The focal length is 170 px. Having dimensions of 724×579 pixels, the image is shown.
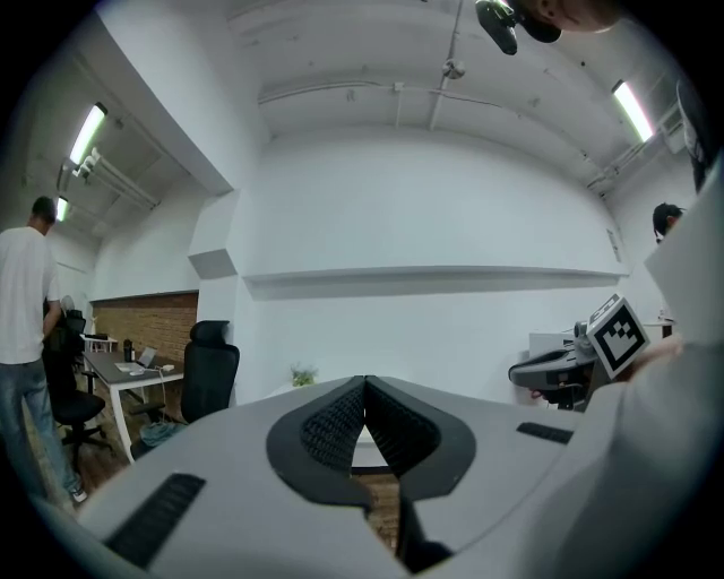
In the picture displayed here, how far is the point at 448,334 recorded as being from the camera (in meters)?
1.08

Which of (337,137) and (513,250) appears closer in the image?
(513,250)

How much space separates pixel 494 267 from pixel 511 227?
1.385 feet

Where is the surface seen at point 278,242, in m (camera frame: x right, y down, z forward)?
(-0.580, -0.326, 1.082)

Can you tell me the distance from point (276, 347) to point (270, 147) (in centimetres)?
195.1

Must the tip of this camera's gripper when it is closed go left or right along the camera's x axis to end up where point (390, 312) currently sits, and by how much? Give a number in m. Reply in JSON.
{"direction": "right", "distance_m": 0.177}

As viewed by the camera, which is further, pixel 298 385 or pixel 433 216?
pixel 433 216

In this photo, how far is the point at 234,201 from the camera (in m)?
0.99

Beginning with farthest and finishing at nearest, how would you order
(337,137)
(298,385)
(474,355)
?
(337,137) > (474,355) > (298,385)

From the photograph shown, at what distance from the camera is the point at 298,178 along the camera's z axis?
1212 mm

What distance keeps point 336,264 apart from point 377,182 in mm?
719

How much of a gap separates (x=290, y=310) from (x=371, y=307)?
22.62 inches

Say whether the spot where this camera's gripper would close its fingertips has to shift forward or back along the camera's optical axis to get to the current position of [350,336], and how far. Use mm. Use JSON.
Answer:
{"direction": "forward", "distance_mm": 992}

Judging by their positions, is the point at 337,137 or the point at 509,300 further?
the point at 337,137

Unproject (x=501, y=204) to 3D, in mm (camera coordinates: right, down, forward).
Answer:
(1164, -722, 1113)

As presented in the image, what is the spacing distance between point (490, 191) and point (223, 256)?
6.933ft

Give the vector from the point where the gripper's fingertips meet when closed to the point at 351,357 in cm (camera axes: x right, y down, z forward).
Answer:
(-8.7, 39.5, 96.2)

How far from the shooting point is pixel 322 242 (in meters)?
1.07

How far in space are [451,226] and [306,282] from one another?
110.2 cm

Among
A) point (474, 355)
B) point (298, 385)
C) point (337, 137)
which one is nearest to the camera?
point (298, 385)

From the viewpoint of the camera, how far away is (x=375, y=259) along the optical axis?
103.2cm

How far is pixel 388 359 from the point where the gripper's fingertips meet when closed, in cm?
104.7

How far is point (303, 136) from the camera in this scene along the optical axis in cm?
135.8

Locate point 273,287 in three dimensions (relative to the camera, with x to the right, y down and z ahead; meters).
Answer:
(-0.671, -0.015, 1.186)

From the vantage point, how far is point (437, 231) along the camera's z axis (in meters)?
1.06

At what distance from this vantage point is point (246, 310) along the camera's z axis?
1.07 metres

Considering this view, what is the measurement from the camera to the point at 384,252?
3.413ft
